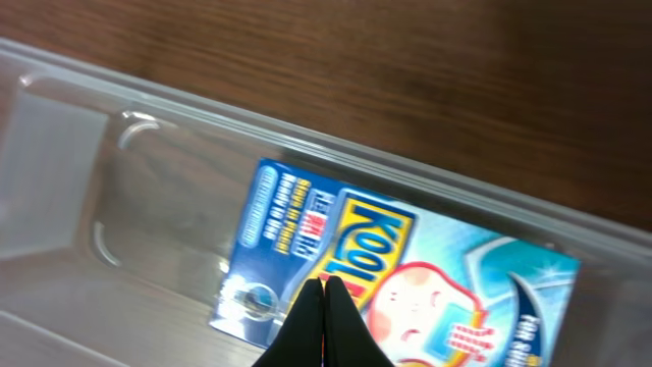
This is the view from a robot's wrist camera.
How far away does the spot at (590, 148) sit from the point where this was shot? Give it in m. That's 0.189 m.
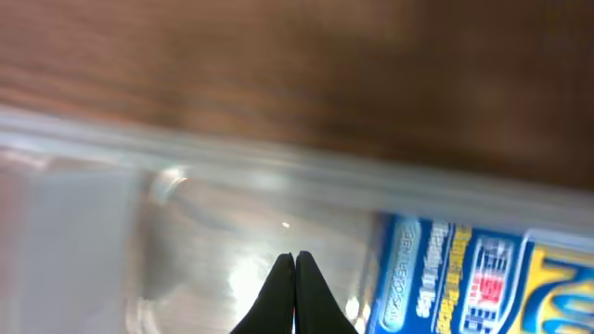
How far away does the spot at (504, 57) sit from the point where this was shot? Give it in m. That's 0.136 m.
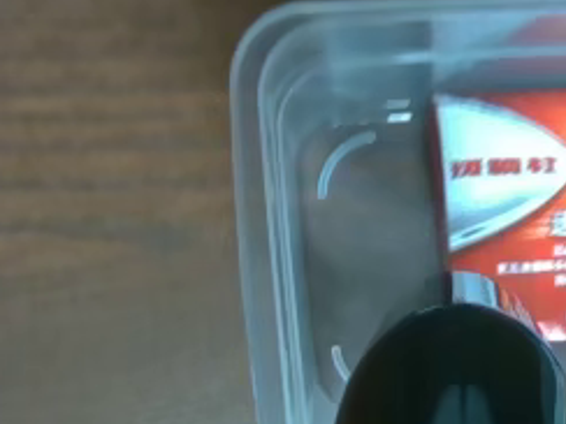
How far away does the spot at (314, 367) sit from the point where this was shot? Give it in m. That's 0.277 m.
